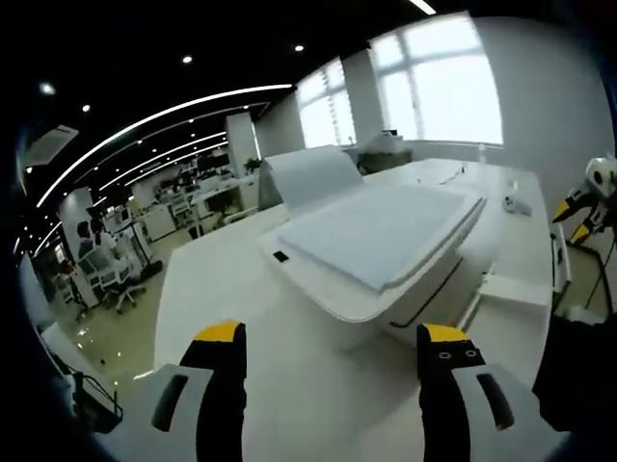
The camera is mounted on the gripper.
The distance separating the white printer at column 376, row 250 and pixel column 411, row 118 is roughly 2.85 metres.
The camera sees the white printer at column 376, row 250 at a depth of 0.22 metres.
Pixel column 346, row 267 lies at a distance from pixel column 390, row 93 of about 3.09 metres.
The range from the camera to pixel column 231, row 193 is 3.32 metres.
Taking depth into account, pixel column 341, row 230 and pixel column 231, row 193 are 3.56 metres apart.
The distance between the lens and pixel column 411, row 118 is 2.31 metres.
